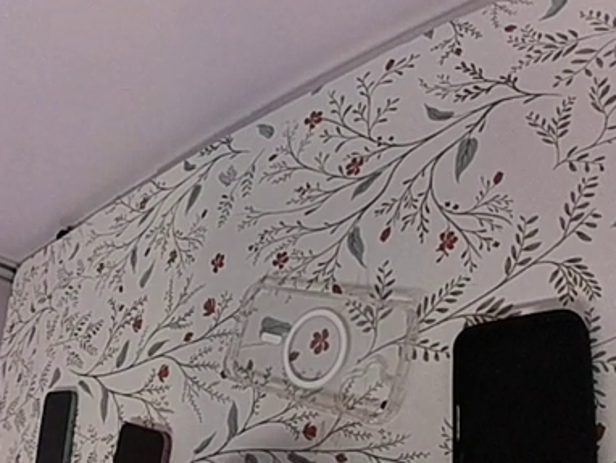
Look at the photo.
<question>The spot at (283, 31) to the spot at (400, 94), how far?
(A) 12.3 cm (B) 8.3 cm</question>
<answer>(A)</answer>
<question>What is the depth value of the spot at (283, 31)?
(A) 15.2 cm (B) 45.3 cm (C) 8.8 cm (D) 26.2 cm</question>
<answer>(B)</answer>
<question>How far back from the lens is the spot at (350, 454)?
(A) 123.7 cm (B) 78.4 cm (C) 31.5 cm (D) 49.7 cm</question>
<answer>(C)</answer>
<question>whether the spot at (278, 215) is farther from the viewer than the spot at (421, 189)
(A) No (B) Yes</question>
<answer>(B)</answer>
